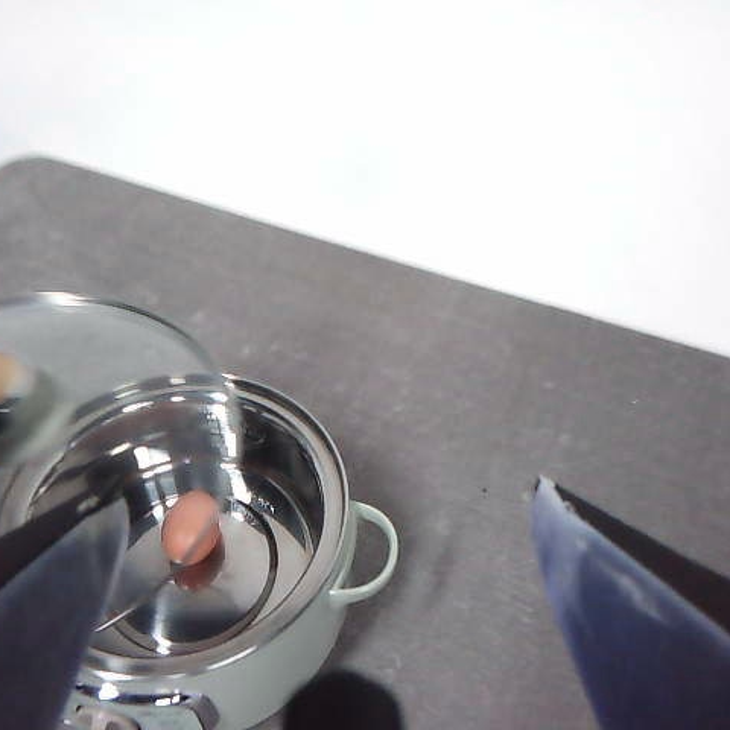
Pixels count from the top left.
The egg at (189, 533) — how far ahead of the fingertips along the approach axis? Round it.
Roughly 31 centimeters.
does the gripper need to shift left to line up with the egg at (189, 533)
Yep.
